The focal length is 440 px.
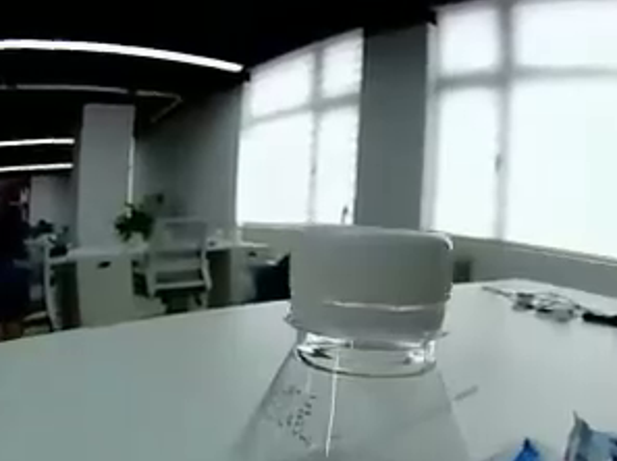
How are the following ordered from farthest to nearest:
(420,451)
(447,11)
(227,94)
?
(227,94) → (447,11) → (420,451)

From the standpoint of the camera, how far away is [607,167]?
2084 millimetres

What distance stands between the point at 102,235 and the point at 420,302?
571.2cm

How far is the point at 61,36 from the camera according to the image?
350.6 centimetres

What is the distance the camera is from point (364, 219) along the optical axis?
11.296 feet

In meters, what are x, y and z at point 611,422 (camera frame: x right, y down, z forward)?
(0.353, 0.198, 0.384)

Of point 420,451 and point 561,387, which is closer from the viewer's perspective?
point 420,451

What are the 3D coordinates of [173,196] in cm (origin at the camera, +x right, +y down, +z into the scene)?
(-184.2, -53.5, 590.5)

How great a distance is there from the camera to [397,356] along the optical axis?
7.6cm

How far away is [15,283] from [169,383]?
2097mm

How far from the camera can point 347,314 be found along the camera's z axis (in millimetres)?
76

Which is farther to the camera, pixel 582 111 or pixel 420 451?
pixel 582 111

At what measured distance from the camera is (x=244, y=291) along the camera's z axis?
126.76 inches

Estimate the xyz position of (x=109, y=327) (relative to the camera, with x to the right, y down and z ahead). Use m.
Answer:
(-0.379, 0.163, 0.759)

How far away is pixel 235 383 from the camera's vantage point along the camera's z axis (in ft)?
1.639

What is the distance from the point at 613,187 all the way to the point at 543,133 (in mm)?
553

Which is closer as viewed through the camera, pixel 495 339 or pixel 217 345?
pixel 217 345

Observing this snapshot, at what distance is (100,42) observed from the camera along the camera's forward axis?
3.388m

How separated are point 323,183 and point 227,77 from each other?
2.239 meters

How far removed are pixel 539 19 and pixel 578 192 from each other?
3.933ft

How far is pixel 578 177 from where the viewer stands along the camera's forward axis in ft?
7.311

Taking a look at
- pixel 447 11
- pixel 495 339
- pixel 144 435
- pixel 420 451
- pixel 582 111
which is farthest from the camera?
pixel 447 11

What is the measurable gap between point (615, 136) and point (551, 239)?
2.509 ft
